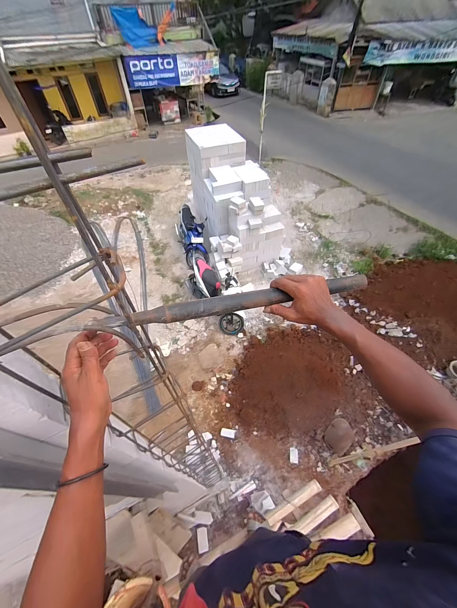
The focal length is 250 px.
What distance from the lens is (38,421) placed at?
1.250 ft

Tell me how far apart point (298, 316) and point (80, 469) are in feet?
1.260

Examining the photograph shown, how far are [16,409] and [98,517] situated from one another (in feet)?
0.583

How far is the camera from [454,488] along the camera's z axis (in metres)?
0.248

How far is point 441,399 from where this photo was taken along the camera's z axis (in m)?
0.346

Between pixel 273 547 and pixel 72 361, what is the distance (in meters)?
0.449

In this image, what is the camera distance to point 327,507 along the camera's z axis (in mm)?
1142

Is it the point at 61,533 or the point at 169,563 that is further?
the point at 169,563

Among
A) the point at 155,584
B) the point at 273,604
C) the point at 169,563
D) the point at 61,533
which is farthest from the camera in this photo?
the point at 169,563

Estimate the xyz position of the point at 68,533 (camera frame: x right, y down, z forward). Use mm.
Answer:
(-182, 262, 281)

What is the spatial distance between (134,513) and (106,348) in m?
1.318

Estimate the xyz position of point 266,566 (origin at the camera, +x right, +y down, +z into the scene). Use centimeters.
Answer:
(4.9, 34.5, 32.3)

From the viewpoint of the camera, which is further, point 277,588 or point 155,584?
point 155,584

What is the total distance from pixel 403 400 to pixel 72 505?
18.37 inches

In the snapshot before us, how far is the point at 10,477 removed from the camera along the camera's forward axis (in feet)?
1.348

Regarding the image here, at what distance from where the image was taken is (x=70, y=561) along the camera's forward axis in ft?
0.889

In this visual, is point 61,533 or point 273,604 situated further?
point 61,533

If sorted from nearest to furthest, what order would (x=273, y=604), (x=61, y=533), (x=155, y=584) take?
(x=273, y=604) → (x=61, y=533) → (x=155, y=584)

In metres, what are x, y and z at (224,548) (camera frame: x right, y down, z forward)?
(-0.017, 1.099, 1.104)

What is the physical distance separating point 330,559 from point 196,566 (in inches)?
46.58

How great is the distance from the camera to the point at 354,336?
40.4cm

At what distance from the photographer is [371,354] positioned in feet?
1.299

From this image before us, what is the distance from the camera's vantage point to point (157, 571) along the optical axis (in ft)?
3.475
